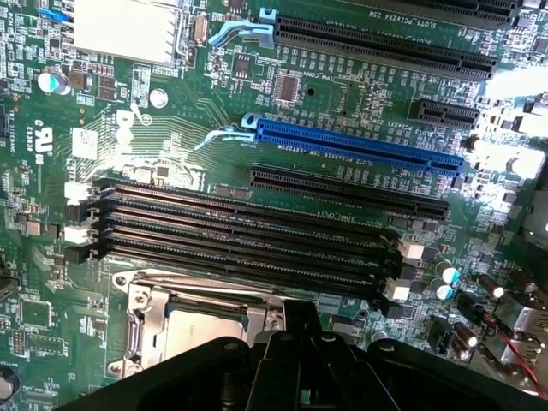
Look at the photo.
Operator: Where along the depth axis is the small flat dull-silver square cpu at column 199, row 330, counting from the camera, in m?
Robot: 0.171 m from the camera.
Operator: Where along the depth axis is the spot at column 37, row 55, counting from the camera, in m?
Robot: 0.144 m from the camera.
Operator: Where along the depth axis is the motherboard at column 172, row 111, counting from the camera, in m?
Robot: 0.149 m from the camera.
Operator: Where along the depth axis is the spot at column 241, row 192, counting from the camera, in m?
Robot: 0.157 m from the camera.
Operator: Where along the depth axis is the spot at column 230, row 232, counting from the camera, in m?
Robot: 0.160 m from the camera.
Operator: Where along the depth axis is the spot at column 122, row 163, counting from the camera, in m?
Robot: 0.156 m from the camera.
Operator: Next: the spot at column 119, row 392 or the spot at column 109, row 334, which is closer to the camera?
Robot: Pretty sure it's the spot at column 119, row 392.
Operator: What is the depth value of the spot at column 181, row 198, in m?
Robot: Approximately 0.157 m.
